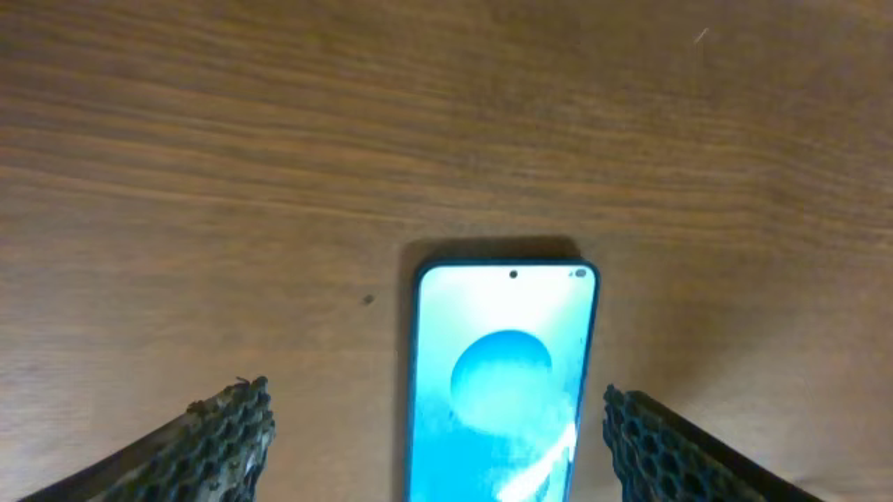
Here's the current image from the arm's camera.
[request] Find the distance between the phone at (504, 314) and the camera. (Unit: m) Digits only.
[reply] 0.178
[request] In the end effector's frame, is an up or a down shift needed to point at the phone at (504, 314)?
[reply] down
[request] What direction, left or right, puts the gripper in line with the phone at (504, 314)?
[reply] right
